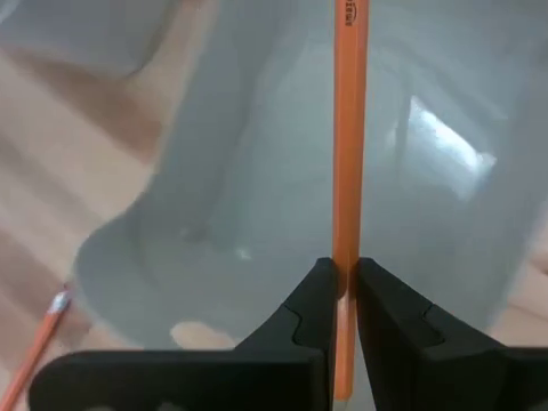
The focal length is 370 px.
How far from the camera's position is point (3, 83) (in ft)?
0.897

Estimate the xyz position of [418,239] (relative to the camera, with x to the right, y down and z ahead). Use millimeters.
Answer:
(71, 17, 177)

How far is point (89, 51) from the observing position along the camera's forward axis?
212 millimetres

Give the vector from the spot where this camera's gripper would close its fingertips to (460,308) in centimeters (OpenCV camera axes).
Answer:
(6.8, 3.1, 6.2)

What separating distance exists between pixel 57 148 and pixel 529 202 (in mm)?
278

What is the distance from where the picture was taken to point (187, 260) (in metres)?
0.222

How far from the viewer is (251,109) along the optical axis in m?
0.208

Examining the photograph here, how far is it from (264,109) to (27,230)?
184 mm

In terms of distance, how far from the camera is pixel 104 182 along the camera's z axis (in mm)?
243

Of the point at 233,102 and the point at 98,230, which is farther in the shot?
the point at 98,230

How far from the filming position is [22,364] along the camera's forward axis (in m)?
0.265

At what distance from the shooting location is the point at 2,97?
273 mm

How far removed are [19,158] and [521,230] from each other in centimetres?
30.8

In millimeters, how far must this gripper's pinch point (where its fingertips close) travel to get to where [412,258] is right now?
85

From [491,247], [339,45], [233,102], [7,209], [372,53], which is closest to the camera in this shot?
[339,45]

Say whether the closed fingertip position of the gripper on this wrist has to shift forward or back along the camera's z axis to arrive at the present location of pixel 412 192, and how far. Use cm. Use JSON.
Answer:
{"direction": "forward", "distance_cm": 7.0}

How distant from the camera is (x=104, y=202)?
243mm

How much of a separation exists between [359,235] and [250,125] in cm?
12.7

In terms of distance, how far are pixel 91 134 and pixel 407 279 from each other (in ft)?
0.688

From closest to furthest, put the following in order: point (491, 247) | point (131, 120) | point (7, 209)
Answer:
point (491, 247) < point (131, 120) < point (7, 209)

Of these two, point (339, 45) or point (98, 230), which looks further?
point (98, 230)

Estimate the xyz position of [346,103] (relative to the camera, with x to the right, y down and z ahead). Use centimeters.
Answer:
(1.7, -2.4, 8.6)

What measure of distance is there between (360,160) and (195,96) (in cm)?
15.4

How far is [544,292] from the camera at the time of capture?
157 millimetres

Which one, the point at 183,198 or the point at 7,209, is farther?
the point at 7,209

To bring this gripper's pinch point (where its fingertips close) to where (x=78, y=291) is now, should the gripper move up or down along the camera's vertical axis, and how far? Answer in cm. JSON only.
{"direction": "down", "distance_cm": 3.6}

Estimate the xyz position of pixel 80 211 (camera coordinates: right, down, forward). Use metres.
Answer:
(-0.123, 0.004, 0.250)
